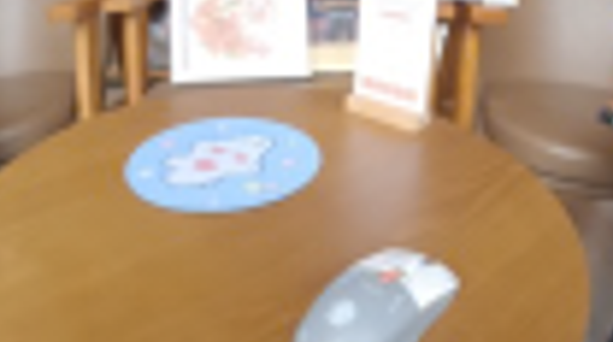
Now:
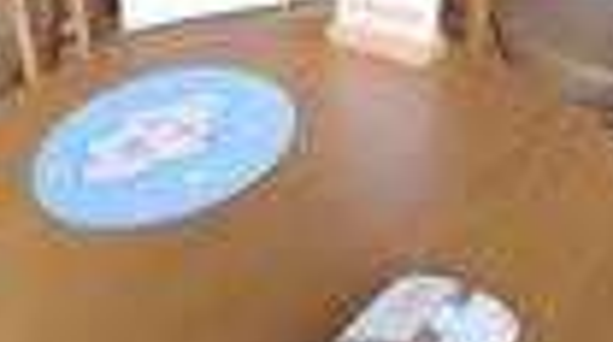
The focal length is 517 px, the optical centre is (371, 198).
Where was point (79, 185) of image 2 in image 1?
[164, 184]
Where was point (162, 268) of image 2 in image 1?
[230, 236]
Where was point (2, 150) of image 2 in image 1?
[95, 156]
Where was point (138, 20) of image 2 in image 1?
[184, 76]
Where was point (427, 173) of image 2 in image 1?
[408, 199]
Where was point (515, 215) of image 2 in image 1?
[464, 226]
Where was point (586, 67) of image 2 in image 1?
[551, 145]
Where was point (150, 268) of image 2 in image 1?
[222, 235]
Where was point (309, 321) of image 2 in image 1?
[326, 270]
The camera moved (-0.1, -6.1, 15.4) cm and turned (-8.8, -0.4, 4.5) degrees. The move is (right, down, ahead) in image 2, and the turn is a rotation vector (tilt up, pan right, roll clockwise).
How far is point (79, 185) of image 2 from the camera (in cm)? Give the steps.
Same point in image 1: (164, 184)
Lens distortion: too large to triangulate
Depth ≈ 30.9 cm
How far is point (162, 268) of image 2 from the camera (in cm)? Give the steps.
Same point in image 1: (230, 236)
Lens distortion: too large to triangulate
Depth ≈ 25.9 cm
